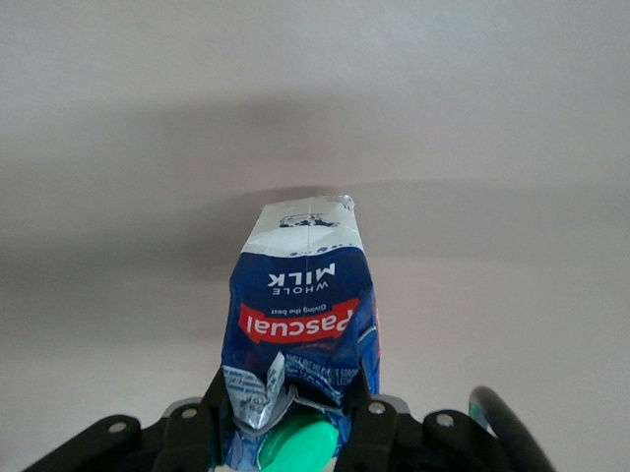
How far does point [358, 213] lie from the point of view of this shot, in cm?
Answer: Estimated at 38.8 cm.
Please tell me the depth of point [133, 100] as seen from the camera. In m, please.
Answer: Depth: 0.350 m.
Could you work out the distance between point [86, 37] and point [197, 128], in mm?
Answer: Roughly 118 mm in a straight line.
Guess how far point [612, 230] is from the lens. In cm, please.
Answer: 38.8 cm, roughly.
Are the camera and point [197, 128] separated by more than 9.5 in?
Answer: Yes.
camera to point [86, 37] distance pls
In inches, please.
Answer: Roughly 13.0 in from the viewpoint.
